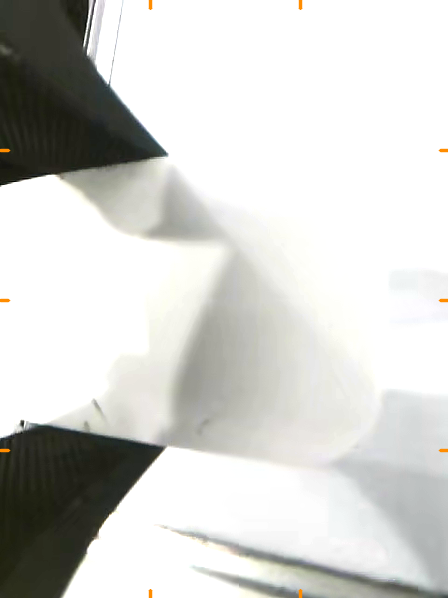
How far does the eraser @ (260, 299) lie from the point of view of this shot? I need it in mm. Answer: ~89 mm.
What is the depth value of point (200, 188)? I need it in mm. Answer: ~95 mm.
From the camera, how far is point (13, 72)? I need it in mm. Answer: ~62 mm.
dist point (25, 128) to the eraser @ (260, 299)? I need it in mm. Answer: ~53 mm.
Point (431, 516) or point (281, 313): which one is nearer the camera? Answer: Point (281, 313).
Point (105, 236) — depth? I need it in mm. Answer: ~104 mm.
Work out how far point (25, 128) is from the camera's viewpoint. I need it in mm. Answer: ~82 mm.
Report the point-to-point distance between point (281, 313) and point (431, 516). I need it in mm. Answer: ~107 mm.
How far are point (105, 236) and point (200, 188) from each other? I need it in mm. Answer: ~25 mm.
